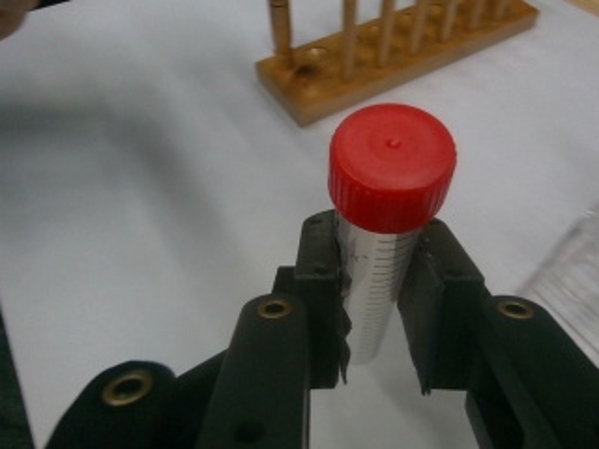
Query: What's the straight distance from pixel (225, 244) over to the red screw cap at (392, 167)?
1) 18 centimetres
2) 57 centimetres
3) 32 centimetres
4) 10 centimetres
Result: 1) 18 centimetres
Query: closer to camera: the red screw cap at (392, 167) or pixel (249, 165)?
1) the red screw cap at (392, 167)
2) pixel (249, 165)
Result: 1) the red screw cap at (392, 167)
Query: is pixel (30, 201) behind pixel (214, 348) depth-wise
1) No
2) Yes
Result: 2) Yes
